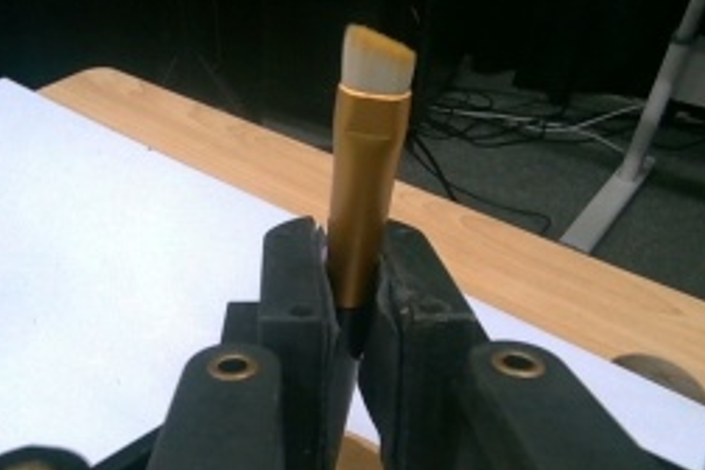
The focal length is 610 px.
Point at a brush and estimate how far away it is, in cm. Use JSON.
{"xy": [373, 104], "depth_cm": 8.0}
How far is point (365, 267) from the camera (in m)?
0.091
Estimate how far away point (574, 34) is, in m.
1.782
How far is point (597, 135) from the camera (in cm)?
179.9
